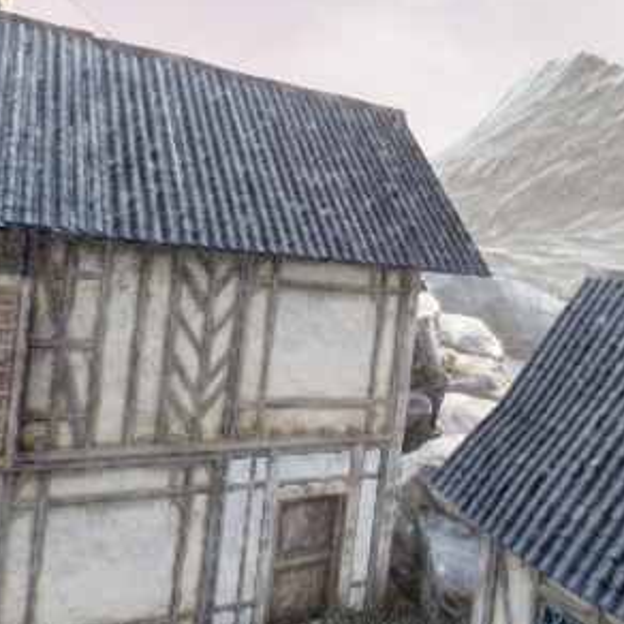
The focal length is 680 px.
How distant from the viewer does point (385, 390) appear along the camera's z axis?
1107 centimetres

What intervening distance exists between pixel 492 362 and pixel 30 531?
21038 mm

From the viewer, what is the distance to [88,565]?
31.6 ft

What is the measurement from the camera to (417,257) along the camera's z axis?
409 inches

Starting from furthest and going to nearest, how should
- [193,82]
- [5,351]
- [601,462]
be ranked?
[193,82] → [5,351] → [601,462]

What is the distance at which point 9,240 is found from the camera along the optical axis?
8.68 m

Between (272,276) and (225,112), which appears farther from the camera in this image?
(225,112)

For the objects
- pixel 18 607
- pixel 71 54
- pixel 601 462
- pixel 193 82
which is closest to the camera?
pixel 601 462

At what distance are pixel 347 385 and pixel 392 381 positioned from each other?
798 mm

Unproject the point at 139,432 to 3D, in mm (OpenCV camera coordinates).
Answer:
(-2189, 1560, 9634)

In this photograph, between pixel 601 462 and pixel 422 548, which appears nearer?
pixel 601 462

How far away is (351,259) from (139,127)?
3609 mm

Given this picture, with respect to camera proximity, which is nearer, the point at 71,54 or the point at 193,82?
the point at 71,54

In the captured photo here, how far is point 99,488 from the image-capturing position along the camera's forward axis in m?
9.54

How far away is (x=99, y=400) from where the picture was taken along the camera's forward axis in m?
9.36

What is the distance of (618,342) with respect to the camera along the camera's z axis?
827cm

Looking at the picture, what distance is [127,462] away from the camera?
958 centimetres

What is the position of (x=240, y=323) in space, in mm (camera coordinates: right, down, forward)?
(-940, 135, 9958)

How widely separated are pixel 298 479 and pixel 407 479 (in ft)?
9.99

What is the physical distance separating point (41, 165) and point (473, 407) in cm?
1690

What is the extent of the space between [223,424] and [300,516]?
2.03 metres

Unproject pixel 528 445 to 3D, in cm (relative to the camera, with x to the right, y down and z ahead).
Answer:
(266, 161, 812)

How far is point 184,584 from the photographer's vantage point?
10.2 meters
